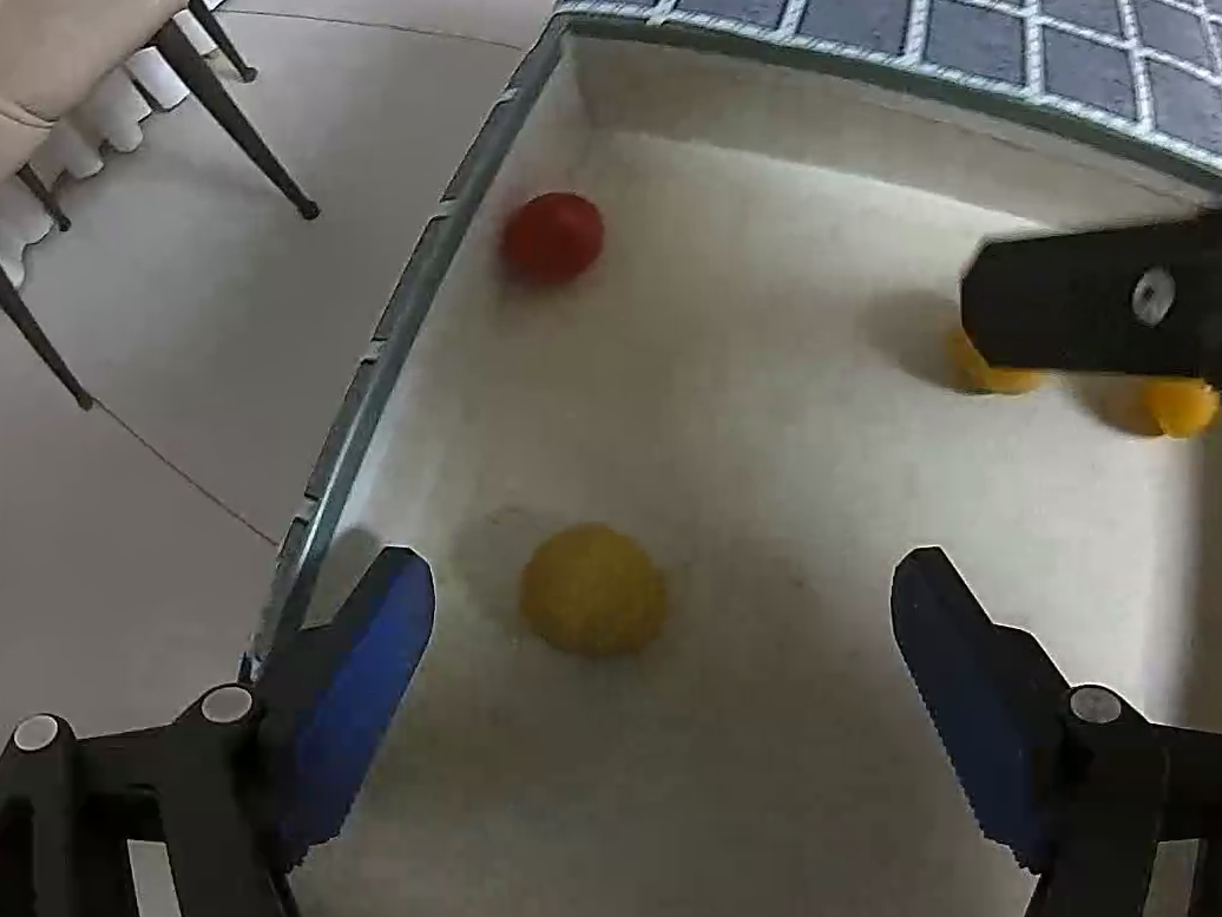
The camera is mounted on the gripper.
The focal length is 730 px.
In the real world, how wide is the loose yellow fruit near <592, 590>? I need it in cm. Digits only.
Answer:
2.6
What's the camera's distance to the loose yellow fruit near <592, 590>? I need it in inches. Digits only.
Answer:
4.6
